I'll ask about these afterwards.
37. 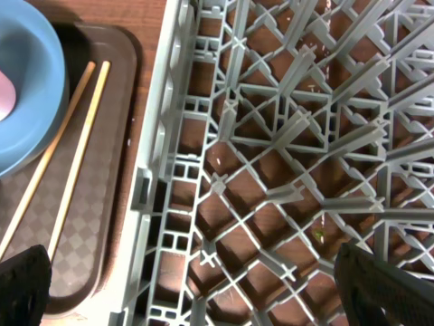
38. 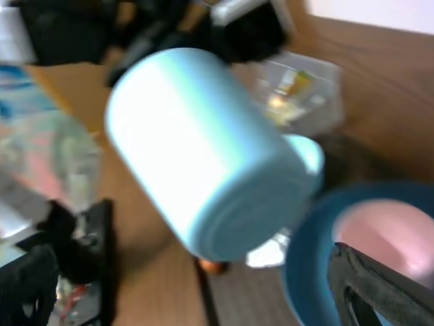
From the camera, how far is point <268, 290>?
366 mm

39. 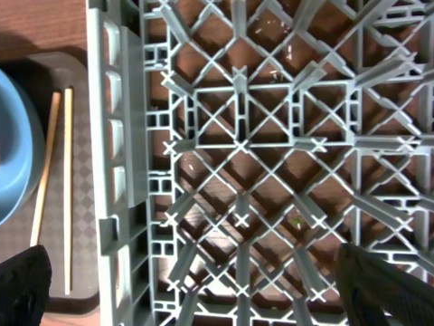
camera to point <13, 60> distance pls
313 mm

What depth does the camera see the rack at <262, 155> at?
296 mm

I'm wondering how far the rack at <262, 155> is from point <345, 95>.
91 mm

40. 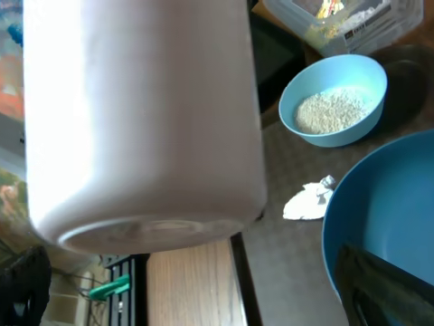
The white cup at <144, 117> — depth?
57 mm

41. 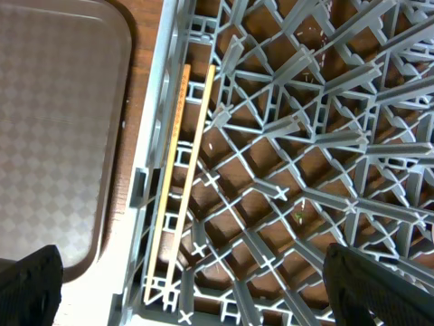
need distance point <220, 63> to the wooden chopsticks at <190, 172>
114 mm

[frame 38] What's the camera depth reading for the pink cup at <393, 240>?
262 mm

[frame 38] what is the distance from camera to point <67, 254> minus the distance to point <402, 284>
382 mm

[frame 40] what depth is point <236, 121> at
70 mm

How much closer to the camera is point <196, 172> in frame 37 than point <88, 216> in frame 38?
322 mm

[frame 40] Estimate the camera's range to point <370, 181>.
303 mm

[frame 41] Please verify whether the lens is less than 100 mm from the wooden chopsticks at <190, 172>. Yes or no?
No

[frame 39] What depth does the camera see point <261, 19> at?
289 mm

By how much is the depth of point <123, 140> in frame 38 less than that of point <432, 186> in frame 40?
139 mm

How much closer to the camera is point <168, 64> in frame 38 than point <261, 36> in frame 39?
134 mm

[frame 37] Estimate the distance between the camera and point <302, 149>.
293 mm

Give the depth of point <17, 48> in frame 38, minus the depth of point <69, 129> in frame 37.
-65 mm

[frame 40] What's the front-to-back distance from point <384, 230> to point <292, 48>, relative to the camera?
186 mm

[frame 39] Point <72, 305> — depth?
335 mm

